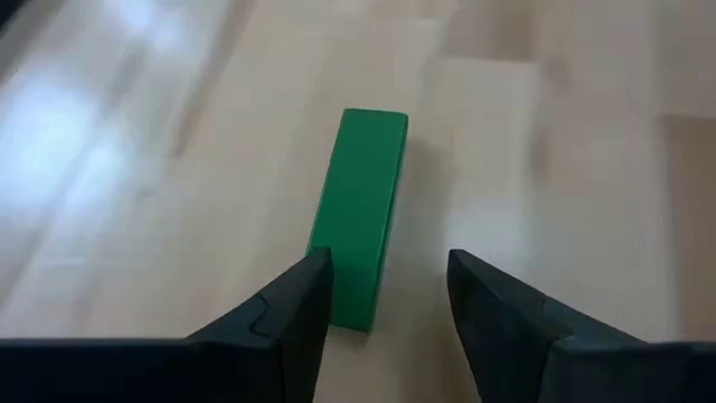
distance, fingertips to the green block (centimetres): 2.3
